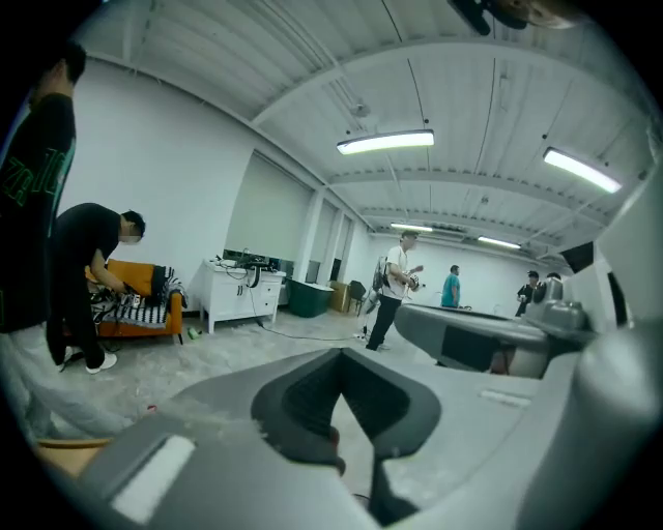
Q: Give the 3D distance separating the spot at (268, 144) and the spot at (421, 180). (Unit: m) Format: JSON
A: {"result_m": 2.40}
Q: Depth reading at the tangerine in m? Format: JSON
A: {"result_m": null}
